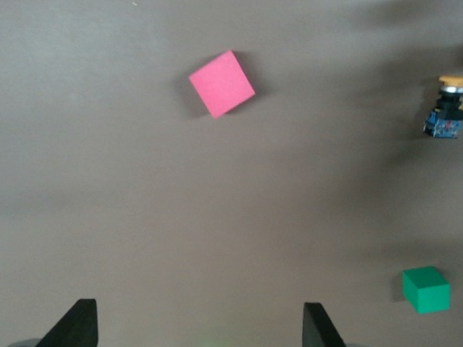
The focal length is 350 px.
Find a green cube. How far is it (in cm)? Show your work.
Location: (425, 288)
Edge pixels: (423, 268), (430, 311)
Span in pixels = √((430 - 423)² + (311 - 268)²) = 44 px
True span ≈ 6.8 cm
Distance = focal length × true span / span in pixels = 350 × 6.8 / 44 = 54.1 cm
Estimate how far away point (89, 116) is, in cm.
49.2
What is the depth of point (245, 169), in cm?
52.0
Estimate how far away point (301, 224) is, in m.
0.55
